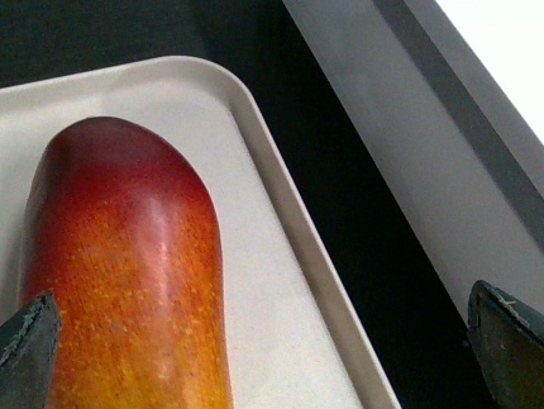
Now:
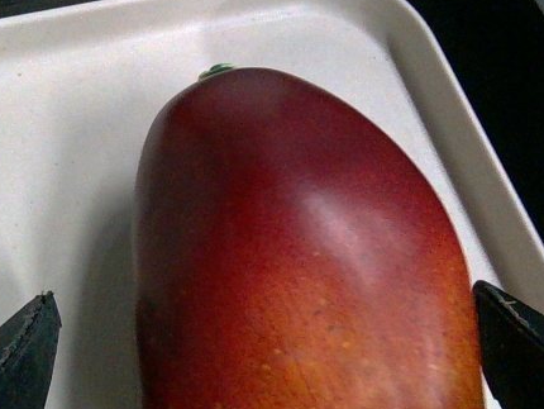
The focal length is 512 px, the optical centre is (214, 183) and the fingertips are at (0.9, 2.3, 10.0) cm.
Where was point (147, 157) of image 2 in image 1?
[38, 170]
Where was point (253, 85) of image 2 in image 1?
[97, 122]
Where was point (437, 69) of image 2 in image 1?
[255, 119]
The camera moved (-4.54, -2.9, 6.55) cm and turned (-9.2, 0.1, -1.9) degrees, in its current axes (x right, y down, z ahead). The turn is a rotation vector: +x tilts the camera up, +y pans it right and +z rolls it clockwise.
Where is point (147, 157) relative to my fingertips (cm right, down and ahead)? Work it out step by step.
Same point in image 1: (38, 170)
Lens distortion: small
Without the rotation = (38, 170) rotated by (9.2, -0.1, 1.9) degrees = (36, 81)
Shift in x = 36 - 147 = -111 px
Pixels from centre = 36 - 214 = -178 px
Depth = (focal length × move right - pixels from centre × move ahead) / shift = (512 × (-4.54) - (-178) × 6.55) / (-111) = (-2324.48 - (-1165.9)) / (-111) = -1158.58 / (-111) = 10.4 cm
Right of the camera = (x - centre x) × depth / focal length = (147 - 214) × 10.4 / 512 = -1.4 cm
Down from the camera = (y - centre y) × depth / focal length = (157 - 183) × 10.4 / 512 = -0.5 cm
From the fingertips = (right, down, depth) - fingertips = (-1.4, -0.5, 10.4) - (0.9, 2.3, 10.0) = (-2.3, -2.8, 0.4) cm
Would the fingertips close on that exact spot? no
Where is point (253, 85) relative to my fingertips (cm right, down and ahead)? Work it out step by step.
Same point in image 1: (97, 122)
Lens distortion: small
Without the rotation = (97, 122) rotated by (9.2, -0.1, 1.9) degrees = (96, 32)
Shift in x = 96 - 253 = -157 px
Pixels from centre = 96 - 214 = -118 px
Depth = (focal length × move right - pixels from centre × move ahead) / shift = (512 × (-4.54) - (-118) × 6.55) / (-157) = (-2324.48 - (-772.9)) / (-157) = -1551.58 / (-157) = 9.9 cm
Right of the camera = (x - centre x) × depth / focal length = (253 - 214) × 9.9 / 512 = 0.8 cm
Down from the camera = (y - centre y) × depth / focal length = (85 - 183) × 9.9 / 512 = -1.9 cm
From the fingertips = (right, down, depth) - fingertips = (0.8, -1.9, 9.9) - (0.9, 2.3, 10.0) = (-0.1, -4.2, -0.1) cm
Would the fingertips close on that exact spot? no
